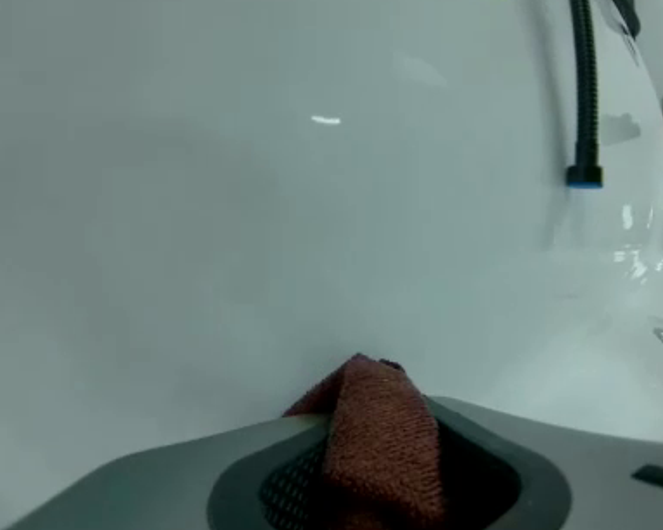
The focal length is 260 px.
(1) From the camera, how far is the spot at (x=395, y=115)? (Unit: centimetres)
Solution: It's roughly 9.4 cm from the lens.
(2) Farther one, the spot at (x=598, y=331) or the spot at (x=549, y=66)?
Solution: The spot at (x=598, y=331) is deeper.
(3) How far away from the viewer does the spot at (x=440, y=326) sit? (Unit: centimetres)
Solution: Close to 11.4 cm.
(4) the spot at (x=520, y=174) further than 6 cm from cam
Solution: yes
